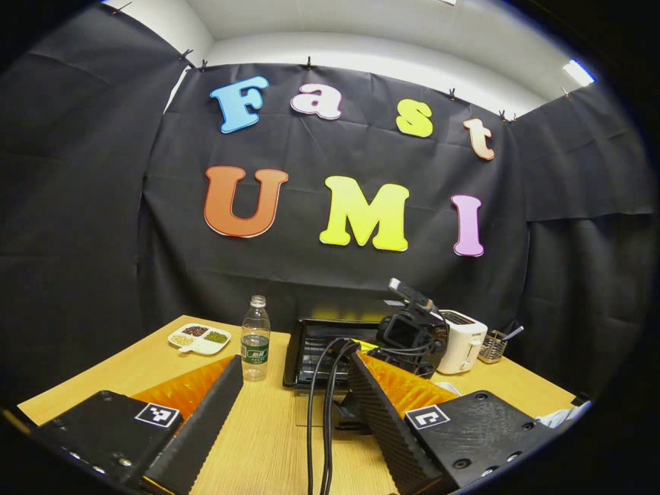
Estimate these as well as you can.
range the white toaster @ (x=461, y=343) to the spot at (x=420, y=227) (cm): 54
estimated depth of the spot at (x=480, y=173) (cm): 91
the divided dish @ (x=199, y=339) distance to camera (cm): 51
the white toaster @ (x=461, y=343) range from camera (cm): 48
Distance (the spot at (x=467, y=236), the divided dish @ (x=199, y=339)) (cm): 102
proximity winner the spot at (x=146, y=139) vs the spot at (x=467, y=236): spot at (x=146, y=139)
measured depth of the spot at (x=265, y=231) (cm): 83
